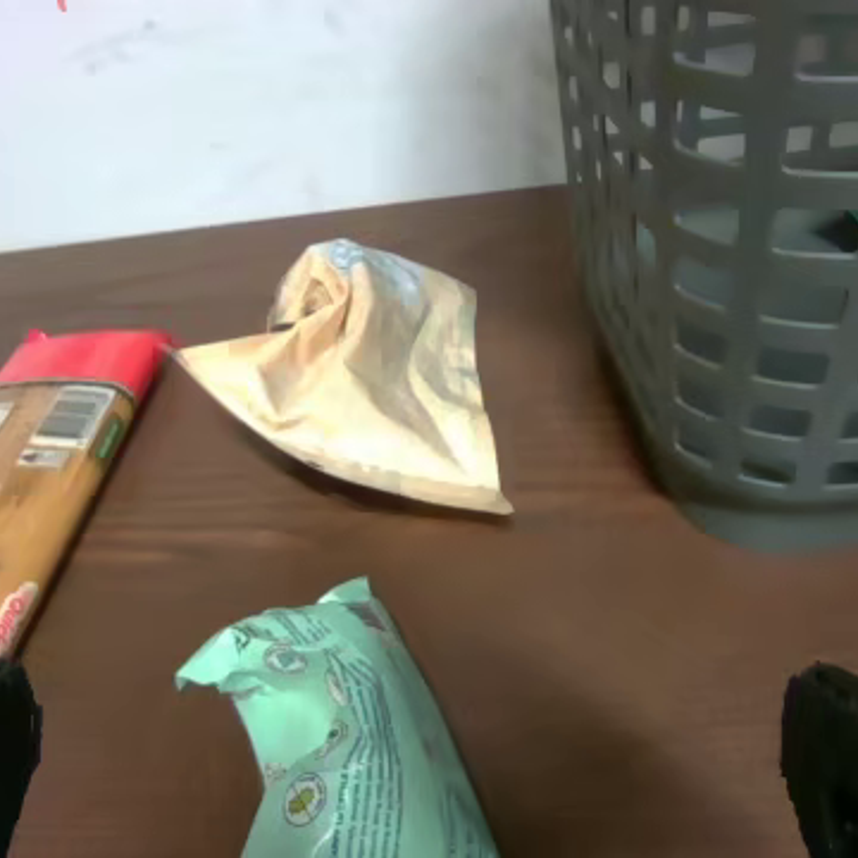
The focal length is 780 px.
Distance from the end of the fingers to the mint green packet, please. (Unit: cm)
Answer: Approx. 11.7 cm.
